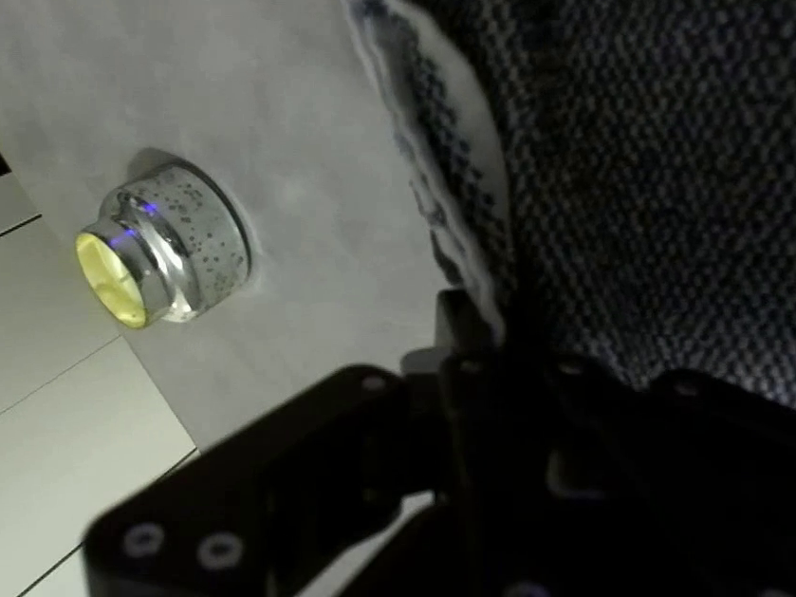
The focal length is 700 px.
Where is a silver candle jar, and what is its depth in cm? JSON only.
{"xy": [176, 247], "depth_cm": 34.8}
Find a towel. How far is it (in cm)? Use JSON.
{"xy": [731, 152], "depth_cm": 15.4}
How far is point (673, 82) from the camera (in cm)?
15.3
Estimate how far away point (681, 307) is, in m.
0.165
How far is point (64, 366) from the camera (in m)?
1.798
